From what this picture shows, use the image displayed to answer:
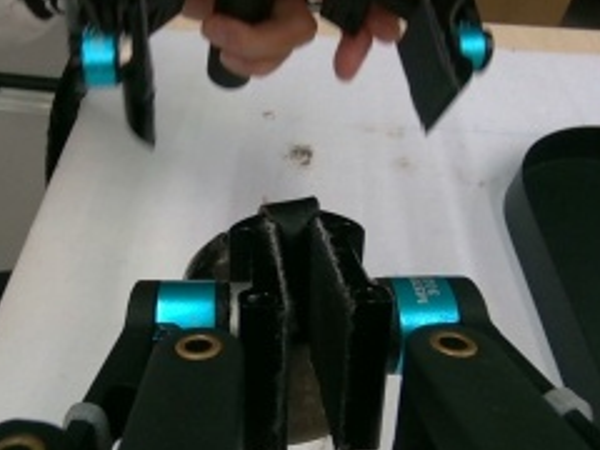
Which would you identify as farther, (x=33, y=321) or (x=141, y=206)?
(x=141, y=206)

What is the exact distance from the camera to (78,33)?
0.543 ft

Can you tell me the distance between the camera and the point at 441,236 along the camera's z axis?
0.354 m

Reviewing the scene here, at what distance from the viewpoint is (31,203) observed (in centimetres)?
129.0

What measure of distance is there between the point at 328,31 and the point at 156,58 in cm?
17.0

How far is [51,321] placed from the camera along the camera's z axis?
275mm

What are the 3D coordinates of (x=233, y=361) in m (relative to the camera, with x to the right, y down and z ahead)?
(-0.008, 0.017, 0.067)

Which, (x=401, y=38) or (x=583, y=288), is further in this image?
(x=583, y=288)

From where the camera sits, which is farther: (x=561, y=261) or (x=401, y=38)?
(x=561, y=261)

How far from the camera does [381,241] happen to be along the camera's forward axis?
0.345 m

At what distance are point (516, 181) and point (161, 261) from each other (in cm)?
23.0

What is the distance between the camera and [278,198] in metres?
0.361

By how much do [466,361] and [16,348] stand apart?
25.7 centimetres

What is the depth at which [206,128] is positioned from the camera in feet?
1.319

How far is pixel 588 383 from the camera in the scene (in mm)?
268

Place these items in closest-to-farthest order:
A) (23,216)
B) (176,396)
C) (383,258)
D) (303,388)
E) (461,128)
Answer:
(176,396) < (303,388) < (383,258) < (461,128) < (23,216)

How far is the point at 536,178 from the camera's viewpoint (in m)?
0.399

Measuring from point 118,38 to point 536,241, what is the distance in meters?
0.258

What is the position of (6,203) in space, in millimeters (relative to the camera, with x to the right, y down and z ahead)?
(-735, -54, 1280)

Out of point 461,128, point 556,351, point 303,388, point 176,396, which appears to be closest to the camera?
point 176,396

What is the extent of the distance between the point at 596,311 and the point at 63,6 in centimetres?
31.3

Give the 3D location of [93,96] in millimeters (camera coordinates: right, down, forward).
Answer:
(-163, -102, 416)

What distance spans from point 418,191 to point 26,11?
268mm
